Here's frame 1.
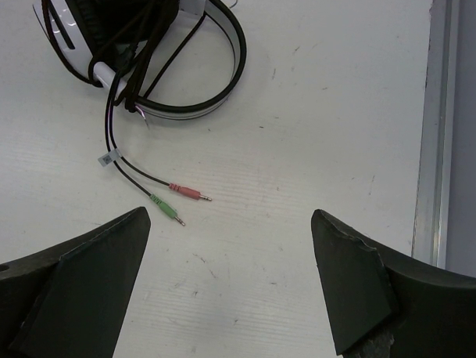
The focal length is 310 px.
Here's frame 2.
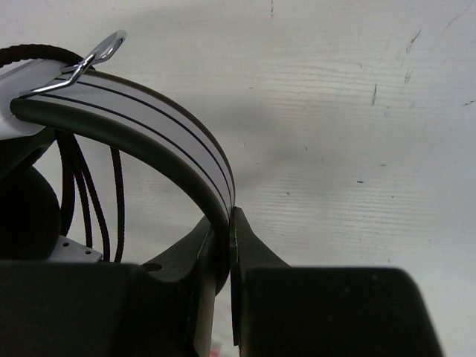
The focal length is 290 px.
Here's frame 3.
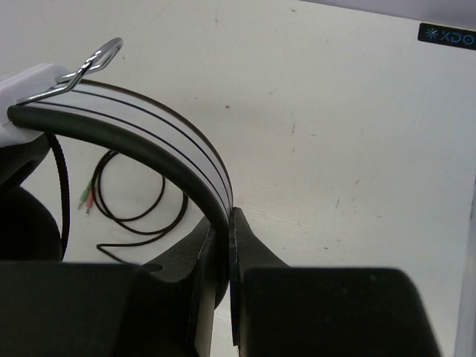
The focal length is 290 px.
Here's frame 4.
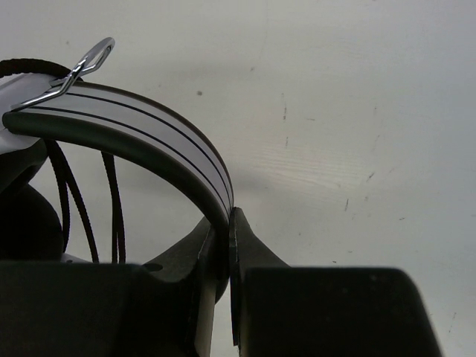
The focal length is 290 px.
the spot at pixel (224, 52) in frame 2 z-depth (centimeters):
24.4
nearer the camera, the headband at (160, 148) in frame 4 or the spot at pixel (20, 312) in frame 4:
spot at pixel (20, 312) in frame 4
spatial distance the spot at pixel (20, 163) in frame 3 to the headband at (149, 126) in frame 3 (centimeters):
7.4
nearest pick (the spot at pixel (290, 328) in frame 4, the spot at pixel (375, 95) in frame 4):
spot at pixel (290, 328) in frame 4
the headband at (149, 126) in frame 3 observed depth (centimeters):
9.9
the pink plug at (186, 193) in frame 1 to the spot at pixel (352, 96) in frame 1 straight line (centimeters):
22.8
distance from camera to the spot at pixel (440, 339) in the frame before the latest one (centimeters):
39.2
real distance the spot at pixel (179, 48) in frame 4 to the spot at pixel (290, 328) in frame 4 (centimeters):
41.1
